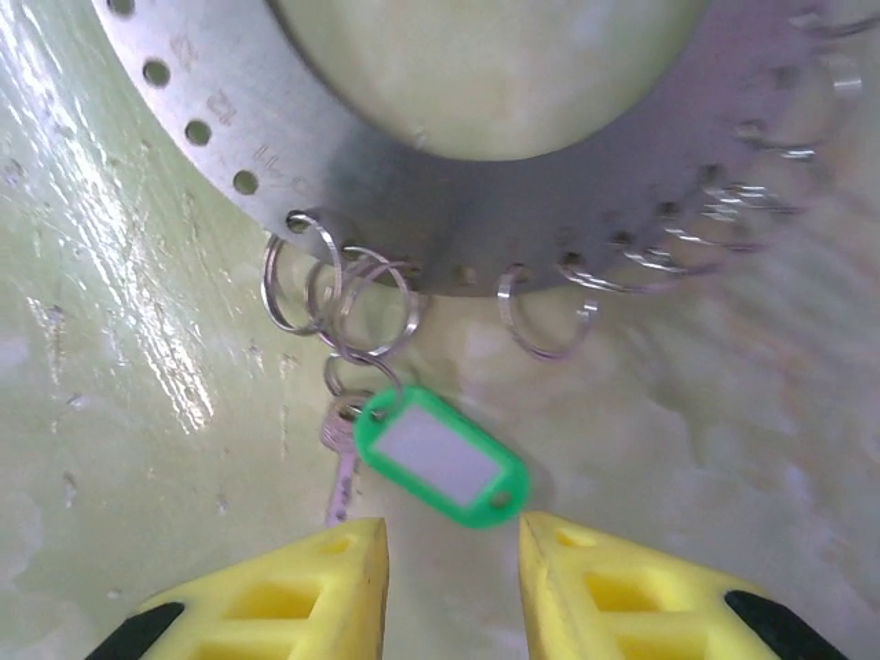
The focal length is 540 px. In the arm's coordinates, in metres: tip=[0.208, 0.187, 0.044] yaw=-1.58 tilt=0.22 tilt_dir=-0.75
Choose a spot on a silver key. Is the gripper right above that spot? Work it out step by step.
Silver key: pixel (338, 432)
Where the gripper would land: (430, 447)
Offset right in the image ≈ -0.021 m
Offset up in the image ≈ 0.006 m
Image right, in the arm's axes = (cos(yaw), sin(yaw)) = (cos(-1.58), sin(-1.58)) = (-0.009, -1.000)
Image up, in the arm's axes = (-sin(yaw), cos(yaw)) = (1.000, -0.009)
Move = offset right × image right + offset up × image up = -0.021 × (-0.009, -1.000) + 0.006 × (1.000, -0.009) = (0.006, 0.021) m
New position = tip + move = (0.208, 0.187) + (0.006, 0.021) = (0.214, 0.208) m
Distance to move = √(0.006² + 0.021²) = 0.022 m
Lined up (within 0.02 m)? 0.022 ≥ 0.02, so no
